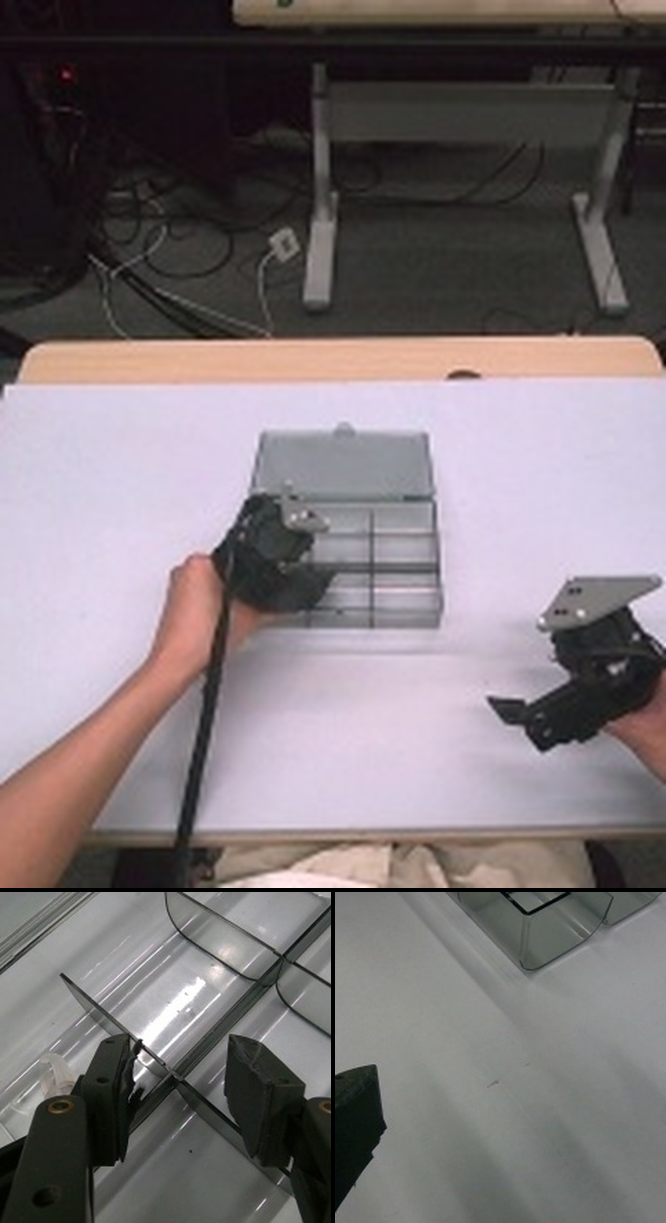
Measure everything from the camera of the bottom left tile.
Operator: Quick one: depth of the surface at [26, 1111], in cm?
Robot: 12 cm
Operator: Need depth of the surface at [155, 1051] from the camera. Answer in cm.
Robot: 13 cm
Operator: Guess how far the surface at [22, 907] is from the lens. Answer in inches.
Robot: 6 in
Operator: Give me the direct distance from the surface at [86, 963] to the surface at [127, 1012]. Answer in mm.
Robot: 36 mm
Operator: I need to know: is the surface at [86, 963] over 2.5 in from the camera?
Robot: Yes
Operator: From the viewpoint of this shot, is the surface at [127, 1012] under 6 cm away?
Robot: No
